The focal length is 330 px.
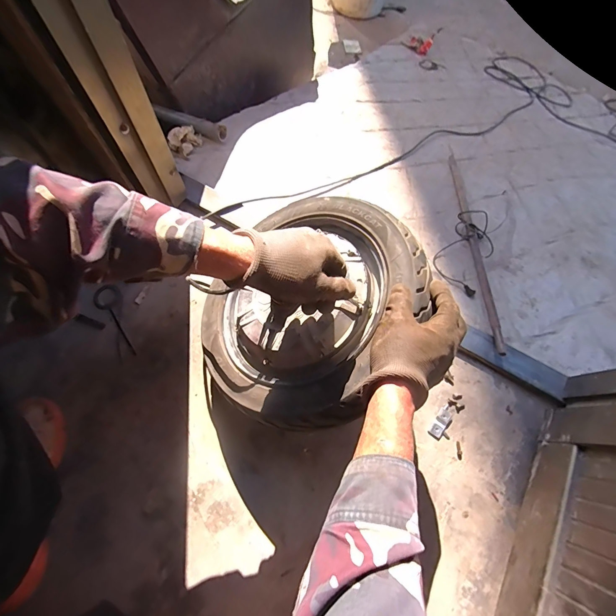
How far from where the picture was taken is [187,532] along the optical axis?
1.653 feet

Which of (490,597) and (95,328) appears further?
(95,328)

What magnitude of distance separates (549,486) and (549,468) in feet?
0.09

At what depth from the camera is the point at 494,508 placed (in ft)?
1.76

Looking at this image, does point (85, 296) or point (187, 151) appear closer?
point (85, 296)

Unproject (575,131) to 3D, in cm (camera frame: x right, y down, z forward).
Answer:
(101.2, -66.7, 124.5)

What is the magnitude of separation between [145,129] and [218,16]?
1.526 ft

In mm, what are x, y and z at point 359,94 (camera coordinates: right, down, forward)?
(171, -705, 1089)

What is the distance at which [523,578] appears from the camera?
44.8cm

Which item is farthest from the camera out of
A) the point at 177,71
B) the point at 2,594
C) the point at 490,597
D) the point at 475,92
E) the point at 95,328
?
the point at 475,92

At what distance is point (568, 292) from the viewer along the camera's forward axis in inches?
28.55

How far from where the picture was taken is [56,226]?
23.4 cm

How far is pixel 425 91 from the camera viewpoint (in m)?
1.21

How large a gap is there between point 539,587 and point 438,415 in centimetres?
24.0

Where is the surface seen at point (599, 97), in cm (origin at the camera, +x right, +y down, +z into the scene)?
(131.1, -95.1, 148.6)

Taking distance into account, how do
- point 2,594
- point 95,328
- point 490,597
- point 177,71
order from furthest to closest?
1. point 177,71
2. point 95,328
3. point 490,597
4. point 2,594

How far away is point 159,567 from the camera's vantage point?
1.595 feet

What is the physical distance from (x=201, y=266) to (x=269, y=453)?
0.37 metres

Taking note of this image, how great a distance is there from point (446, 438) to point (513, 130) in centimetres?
114.6

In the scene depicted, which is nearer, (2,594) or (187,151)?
(2,594)

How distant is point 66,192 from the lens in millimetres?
236

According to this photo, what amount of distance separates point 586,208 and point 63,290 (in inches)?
46.90

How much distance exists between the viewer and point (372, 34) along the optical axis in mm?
1562
